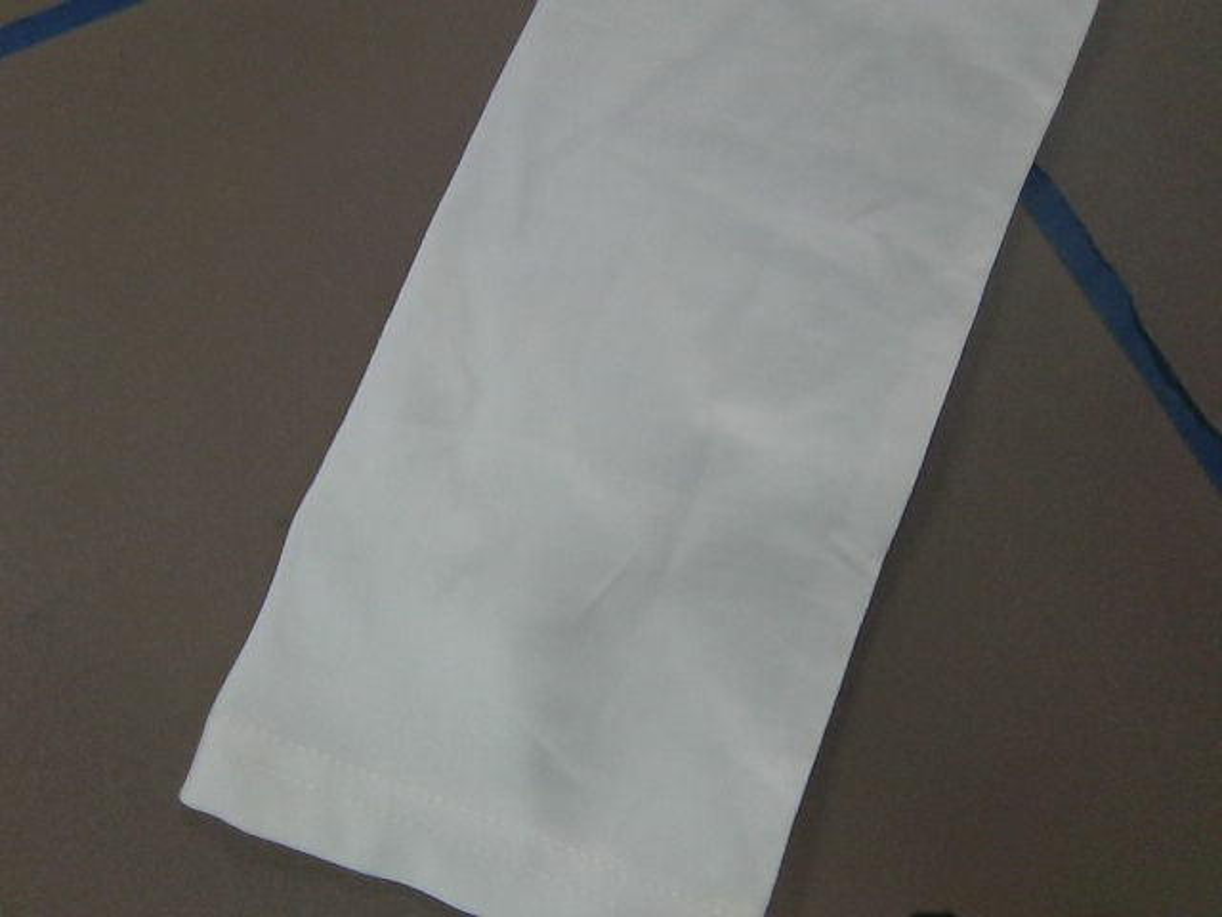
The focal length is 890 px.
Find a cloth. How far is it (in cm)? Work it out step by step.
Position in the image: (531, 686)
Endpoints: (391, 314), (904, 502)
Apparent size = √((904 - 391)² + (502 - 314)²) = 546 px
Real size ≈ 12.6 cm
Depth = focal length × real size / apparent size = 890 × 12.6 / 546 = 20.5 cm
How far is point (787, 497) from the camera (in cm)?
19.8
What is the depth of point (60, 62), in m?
0.233
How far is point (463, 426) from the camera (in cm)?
20.4
